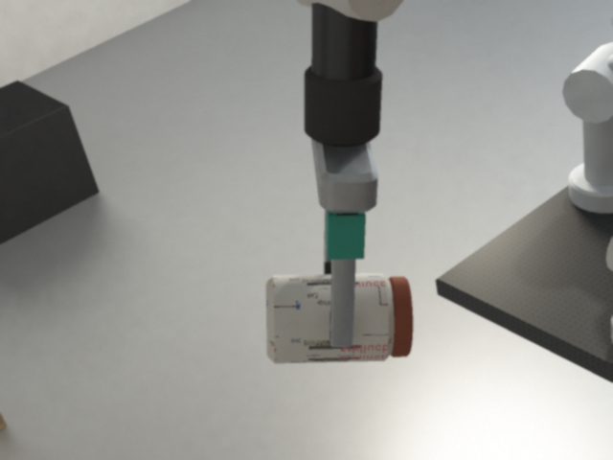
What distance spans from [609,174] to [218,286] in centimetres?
148.4

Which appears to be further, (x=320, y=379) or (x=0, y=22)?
(x=0, y=22)

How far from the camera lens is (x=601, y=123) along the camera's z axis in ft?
4.292

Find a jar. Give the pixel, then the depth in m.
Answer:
(311, 318), 0.735 m

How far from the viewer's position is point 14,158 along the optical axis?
3.009m

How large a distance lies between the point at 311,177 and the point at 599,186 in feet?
5.723

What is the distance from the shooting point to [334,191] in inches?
24.98

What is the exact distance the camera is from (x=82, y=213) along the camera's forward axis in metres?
3.149

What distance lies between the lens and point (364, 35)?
2.094ft

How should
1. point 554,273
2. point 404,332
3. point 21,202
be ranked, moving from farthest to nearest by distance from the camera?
point 21,202
point 554,273
point 404,332

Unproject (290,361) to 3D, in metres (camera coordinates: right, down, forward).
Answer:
(-0.013, 0.105, 0.757)

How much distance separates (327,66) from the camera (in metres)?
0.648

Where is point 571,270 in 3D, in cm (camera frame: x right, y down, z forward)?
(35.4, 5.4, 127.3)

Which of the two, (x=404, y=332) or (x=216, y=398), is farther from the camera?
(x=216, y=398)

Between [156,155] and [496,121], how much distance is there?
1193 millimetres

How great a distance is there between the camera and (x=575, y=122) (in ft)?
9.965

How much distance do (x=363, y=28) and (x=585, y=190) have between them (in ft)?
2.678

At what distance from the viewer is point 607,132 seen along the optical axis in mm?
1314
